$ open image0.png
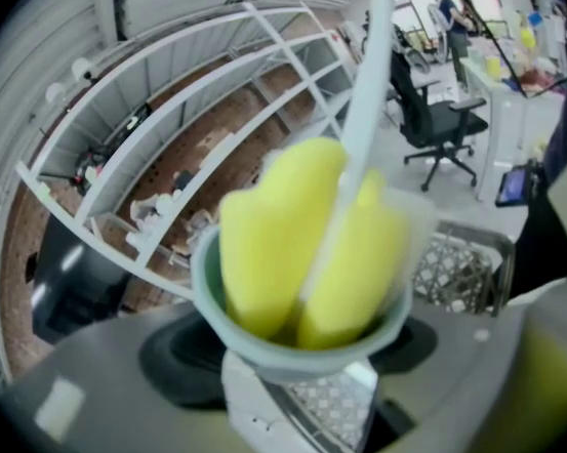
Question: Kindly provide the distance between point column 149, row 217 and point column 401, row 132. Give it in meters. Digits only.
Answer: 1.73

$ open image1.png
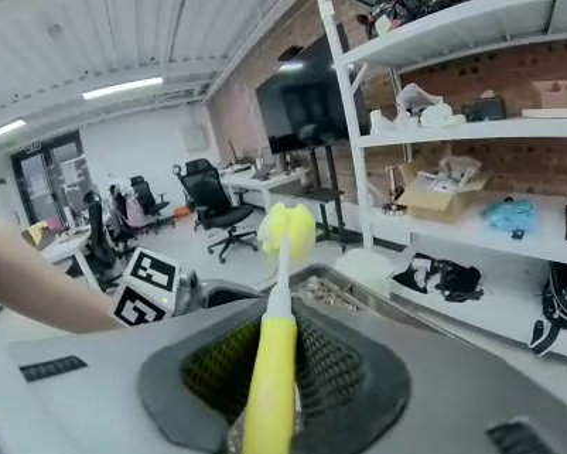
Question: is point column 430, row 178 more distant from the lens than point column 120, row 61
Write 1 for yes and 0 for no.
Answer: 0

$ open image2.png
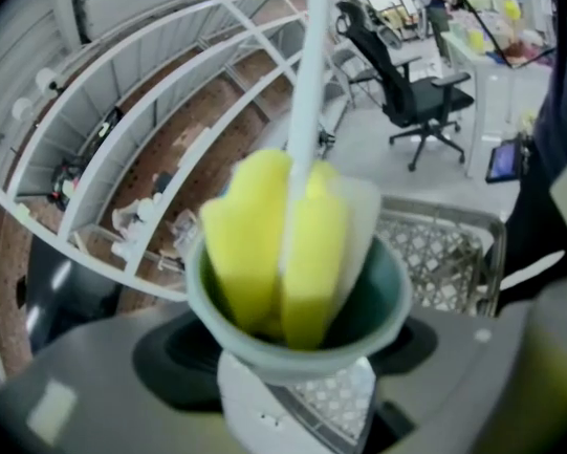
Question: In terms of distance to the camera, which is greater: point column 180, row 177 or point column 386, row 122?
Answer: point column 386, row 122

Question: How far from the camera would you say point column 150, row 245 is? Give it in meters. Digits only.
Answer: 1.15

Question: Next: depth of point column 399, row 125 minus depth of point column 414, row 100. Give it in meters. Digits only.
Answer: 0.19

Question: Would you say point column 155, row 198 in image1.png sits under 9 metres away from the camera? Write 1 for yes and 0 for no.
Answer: 1

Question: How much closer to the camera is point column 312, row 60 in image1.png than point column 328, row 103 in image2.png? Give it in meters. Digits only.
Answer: 0.75

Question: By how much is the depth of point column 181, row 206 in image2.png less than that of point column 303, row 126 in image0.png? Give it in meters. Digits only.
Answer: 0.31

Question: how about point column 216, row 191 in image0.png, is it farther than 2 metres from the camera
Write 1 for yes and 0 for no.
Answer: 0

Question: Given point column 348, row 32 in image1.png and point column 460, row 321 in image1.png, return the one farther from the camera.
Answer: point column 348, row 32 in image1.png

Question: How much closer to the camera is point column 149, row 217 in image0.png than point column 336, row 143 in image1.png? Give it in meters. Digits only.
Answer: 0.63

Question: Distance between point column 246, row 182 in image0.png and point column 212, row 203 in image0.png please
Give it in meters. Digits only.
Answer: 0.41

